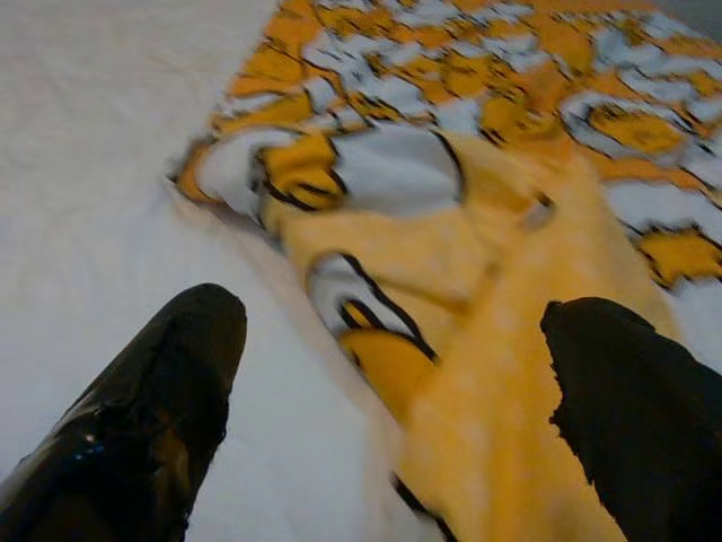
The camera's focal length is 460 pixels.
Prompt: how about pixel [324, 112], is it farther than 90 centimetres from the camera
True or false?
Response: False.

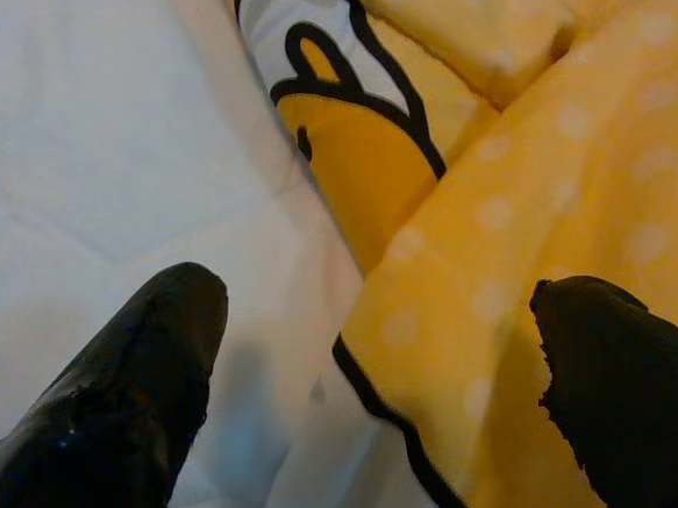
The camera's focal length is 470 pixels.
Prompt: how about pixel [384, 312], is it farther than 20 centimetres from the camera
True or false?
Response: False.

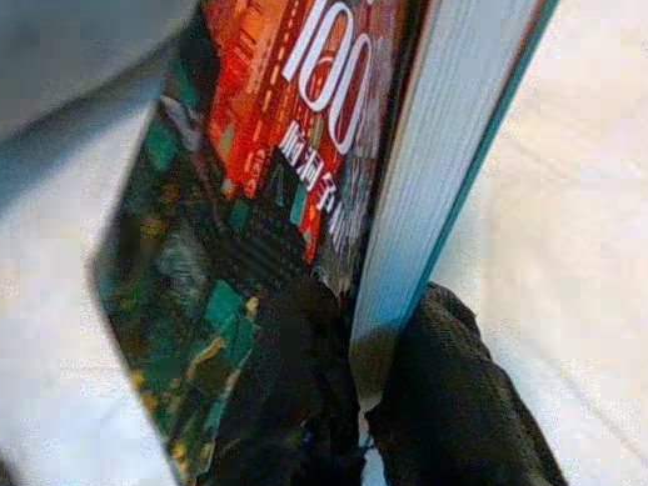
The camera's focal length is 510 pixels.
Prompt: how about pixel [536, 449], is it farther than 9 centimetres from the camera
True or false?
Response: False.

